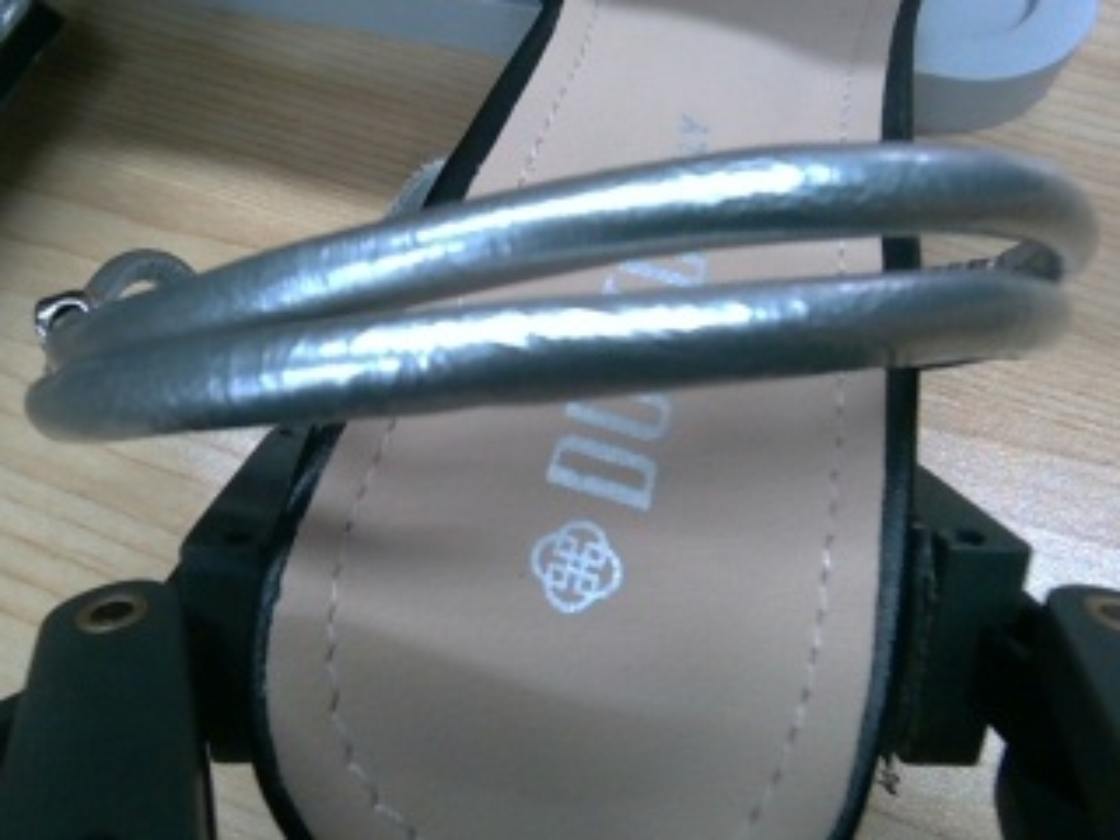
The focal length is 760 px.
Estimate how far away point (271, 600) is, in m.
0.06
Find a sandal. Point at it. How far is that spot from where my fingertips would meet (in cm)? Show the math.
Where the fingertips would meet: pixel (558, 463), depth: about 11.2 cm
Sandal: pixel (586, 579), depth: about 5.9 cm
Forward = object depth - fingertip depth = 5.9 - 11.2 = -5.3 cm
Right of the fingertips: about -0.2 cm
Down from the fingertips: about 0.6 cm
Total distance = sqrt(forward^2 + right^2 + down^2) = sqrt((-5.3)^2 + (-0.2)^2 + 0.6^2) = 5.3 cm
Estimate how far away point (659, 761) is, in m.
0.05
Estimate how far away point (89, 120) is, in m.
0.16
